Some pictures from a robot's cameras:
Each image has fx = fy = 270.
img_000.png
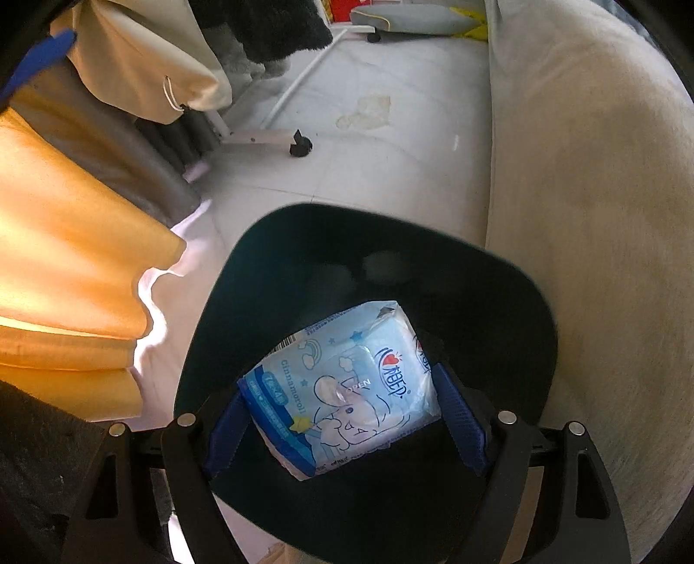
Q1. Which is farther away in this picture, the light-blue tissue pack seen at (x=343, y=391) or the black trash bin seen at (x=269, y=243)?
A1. The black trash bin

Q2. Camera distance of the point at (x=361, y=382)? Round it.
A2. Around 10 centimetres

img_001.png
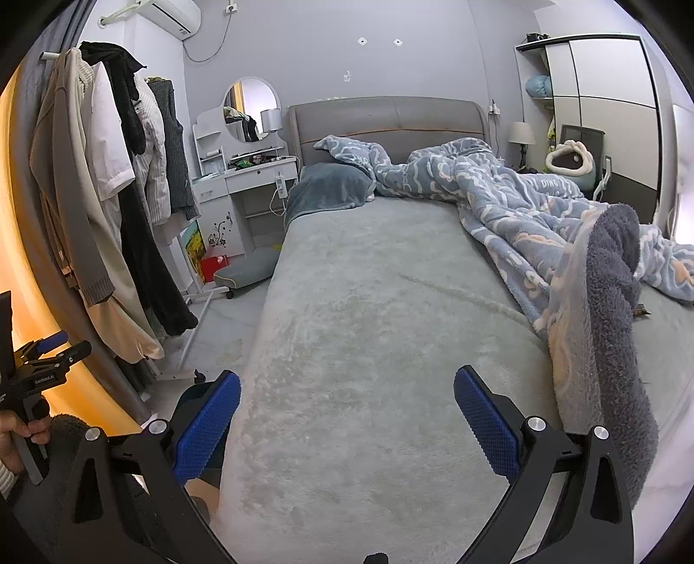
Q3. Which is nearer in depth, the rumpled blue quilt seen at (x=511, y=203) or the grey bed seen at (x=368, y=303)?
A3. The grey bed

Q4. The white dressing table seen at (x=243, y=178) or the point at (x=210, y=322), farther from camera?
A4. The white dressing table seen at (x=243, y=178)

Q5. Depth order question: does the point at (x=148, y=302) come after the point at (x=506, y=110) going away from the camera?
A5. No

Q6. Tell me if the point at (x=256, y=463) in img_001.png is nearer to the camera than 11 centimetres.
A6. No

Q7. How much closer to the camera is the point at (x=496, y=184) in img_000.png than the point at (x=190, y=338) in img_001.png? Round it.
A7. 79 centimetres

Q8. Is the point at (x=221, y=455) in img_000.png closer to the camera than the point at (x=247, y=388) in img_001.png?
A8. Yes

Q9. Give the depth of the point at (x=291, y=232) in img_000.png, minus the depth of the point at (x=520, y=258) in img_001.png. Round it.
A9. -24 centimetres

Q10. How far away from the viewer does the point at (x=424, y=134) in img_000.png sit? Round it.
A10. Around 50 centimetres

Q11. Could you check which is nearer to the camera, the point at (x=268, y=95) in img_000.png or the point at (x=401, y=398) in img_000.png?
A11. The point at (x=401, y=398) in img_000.png

